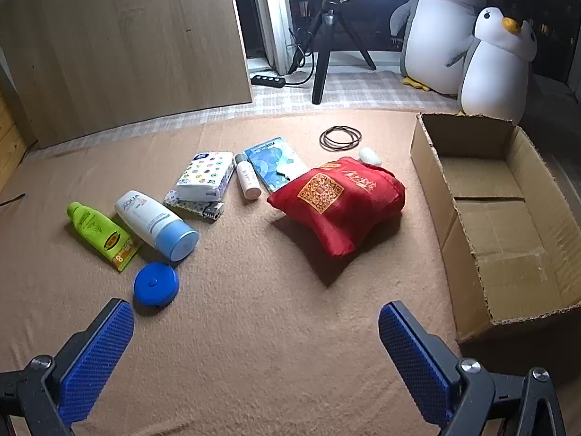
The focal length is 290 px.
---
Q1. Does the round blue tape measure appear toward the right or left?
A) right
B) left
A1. B)

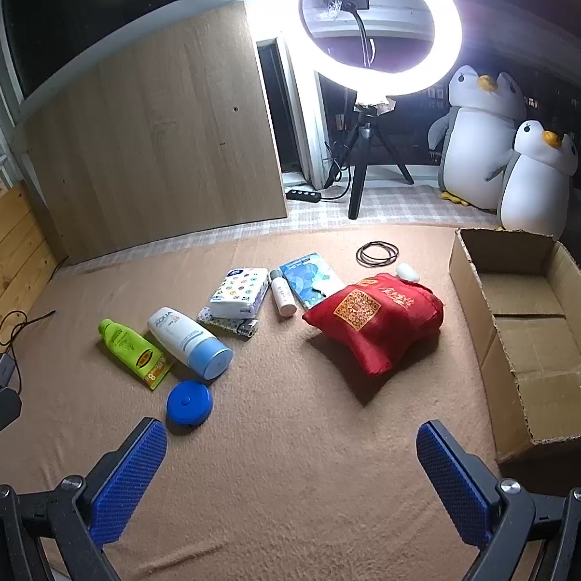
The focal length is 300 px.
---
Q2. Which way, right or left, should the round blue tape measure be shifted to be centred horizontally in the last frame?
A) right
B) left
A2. A)

